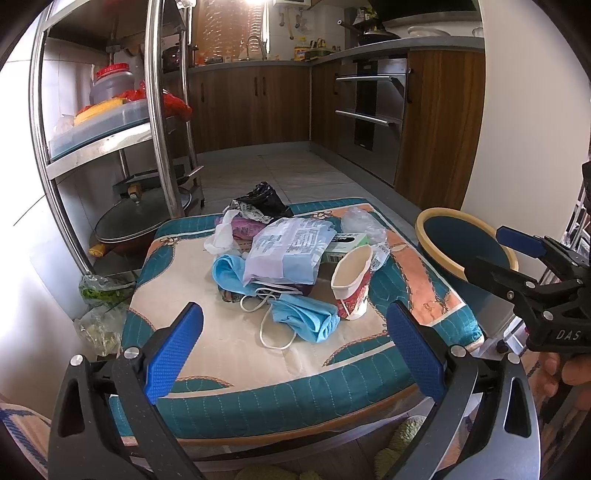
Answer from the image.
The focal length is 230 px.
Query: Distance of the steel shelf rack near (159, 122) from the lens?
(A) 551mm
(B) 220mm
(C) 348mm
Result: C
Query: Is the black bag near (264, 201) more distant from the camera than 200mm?
(A) No
(B) Yes
Result: B
Query: Estimate how far from the lens the pale blue plastic packet near (286, 250) is.
(A) 163mm
(B) 285mm
Result: B
Query: Range to the point at (449, 235)?
(A) 218mm
(B) 469mm
Result: B
Query: Please report the distance between the lens and the squashed red-flowered paper cup near (351, 282).
(A) 221mm
(B) 418mm
Result: A
Query: I'd like to know the distance between the squashed red-flowered paper cup near (351, 282) and the black bag near (264, 201).
(A) 458mm
(B) 238mm
(C) 124mm
Result: B
Query: What's the distance from my viewpoint to the point at (153, 92)?
(A) 592mm
(B) 307mm
Result: B
Query: how far away is the point at (215, 291) from the camera in this shot
(A) 677mm
(B) 145mm
(C) 313mm
Result: C
